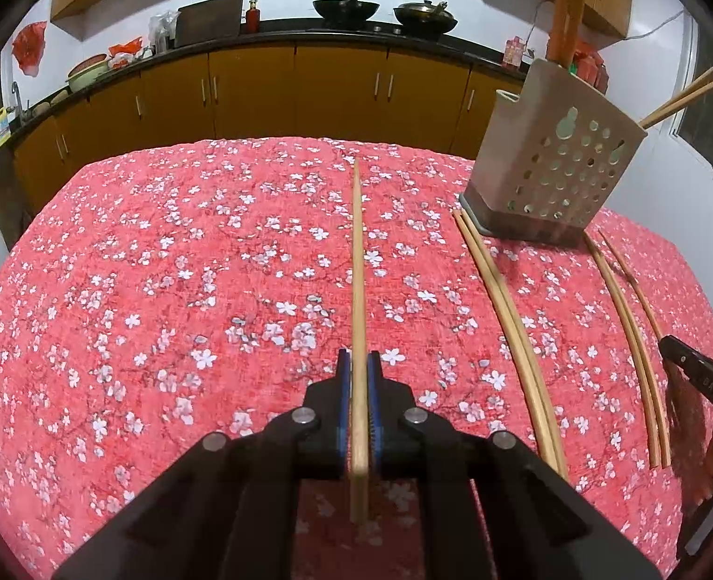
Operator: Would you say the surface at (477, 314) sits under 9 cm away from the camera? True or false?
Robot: False
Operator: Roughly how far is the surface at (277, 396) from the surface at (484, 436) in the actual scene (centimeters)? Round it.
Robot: About 10 cm.
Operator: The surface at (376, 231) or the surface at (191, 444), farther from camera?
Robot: I'd go with the surface at (376, 231).
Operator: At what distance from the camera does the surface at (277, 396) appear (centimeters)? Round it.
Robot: 12 cm from the camera.
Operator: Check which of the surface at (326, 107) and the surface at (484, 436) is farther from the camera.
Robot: The more distant is the surface at (326, 107).
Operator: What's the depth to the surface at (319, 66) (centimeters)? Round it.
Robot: I'd say 91 cm.
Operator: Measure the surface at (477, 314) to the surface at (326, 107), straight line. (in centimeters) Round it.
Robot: Looks like 124 cm.
